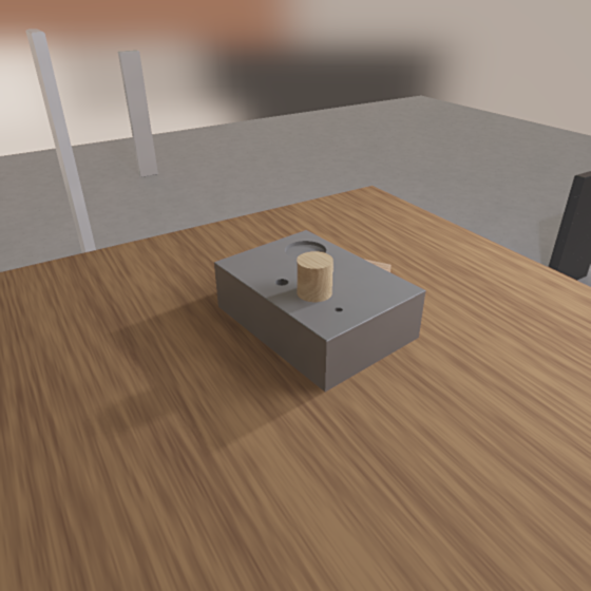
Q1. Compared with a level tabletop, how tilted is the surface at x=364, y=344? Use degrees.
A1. 90

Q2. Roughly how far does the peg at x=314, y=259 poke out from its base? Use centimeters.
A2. 4

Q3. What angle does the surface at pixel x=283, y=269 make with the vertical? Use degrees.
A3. 90

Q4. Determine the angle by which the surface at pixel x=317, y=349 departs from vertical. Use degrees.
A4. 0

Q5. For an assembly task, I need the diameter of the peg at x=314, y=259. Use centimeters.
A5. 3

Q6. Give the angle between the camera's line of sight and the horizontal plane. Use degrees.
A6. 32

